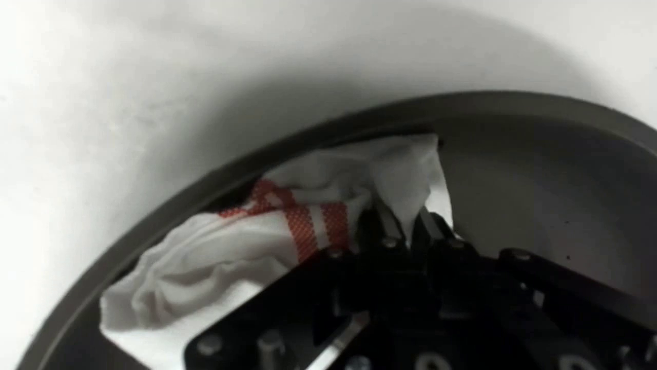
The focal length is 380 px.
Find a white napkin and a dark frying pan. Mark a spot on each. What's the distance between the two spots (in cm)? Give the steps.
White napkin: at (236, 247), depth ≈ 15.7 cm
Dark frying pan: at (548, 157), depth ≈ 16.3 cm
Difference across the image ≈ 13.9 cm
Depth difference = 16.3 - 15.7 = 0.6 cm
Straight-line distance = sqrt(difference across the image^2 + depth difference^2) = sqrt(13.9^2 + 0.6^2) = 13.9 cm
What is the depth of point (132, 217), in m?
0.156
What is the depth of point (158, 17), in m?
0.129
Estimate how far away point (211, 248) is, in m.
0.156
